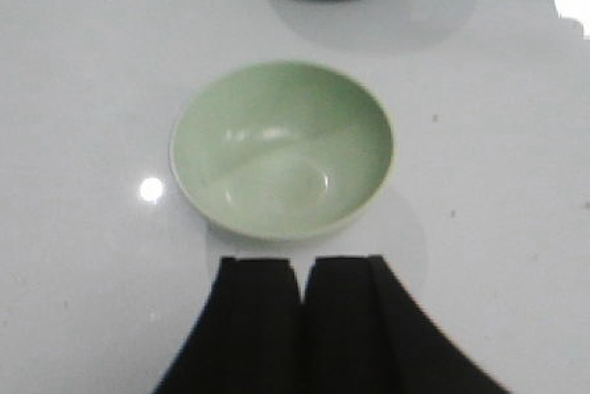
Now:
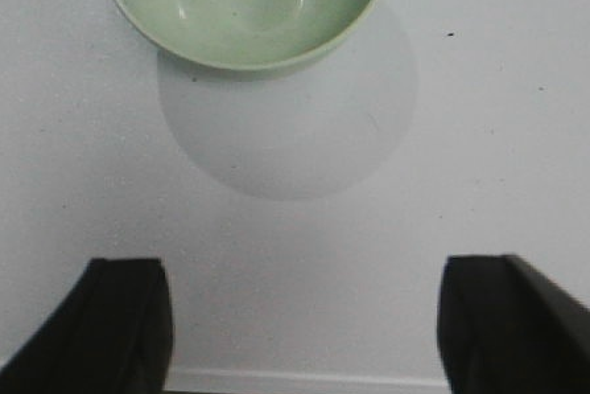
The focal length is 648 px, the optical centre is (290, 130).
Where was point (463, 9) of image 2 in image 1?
[460, 194]
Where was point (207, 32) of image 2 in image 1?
[249, 214]
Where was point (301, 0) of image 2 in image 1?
[326, 186]
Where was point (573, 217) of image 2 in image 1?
[572, 371]
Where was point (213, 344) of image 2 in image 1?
out of view
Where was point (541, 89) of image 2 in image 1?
[532, 258]
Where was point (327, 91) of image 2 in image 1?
hidden
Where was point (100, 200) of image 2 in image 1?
[157, 356]
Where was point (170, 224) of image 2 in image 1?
hidden
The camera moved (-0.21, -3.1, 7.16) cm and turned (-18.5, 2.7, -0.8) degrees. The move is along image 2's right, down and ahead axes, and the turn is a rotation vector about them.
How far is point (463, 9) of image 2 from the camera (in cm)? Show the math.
Match in image 1: (460, 194)
Lens distortion: small
Without the rotation = (460, 194) rotated by (18.5, -2.7, 0.8) degrees = (431, -15)
Disparity in x = 431 - 463 = -32 px
Pixels from centre = 431 - 290 = 141 px
Depth = (focal length * move right - pixels from centre * move ahead) / disparity = (648 * (-0.21) - 141 * 7.16) / (-32) = (-136.08 - 1009.56) / (-32) = -1145.64 / (-32) = 35.8 cm
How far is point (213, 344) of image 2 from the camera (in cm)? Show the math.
Match in image 1: out of view, so can't triangulate
Depth ~ 30.0 cm
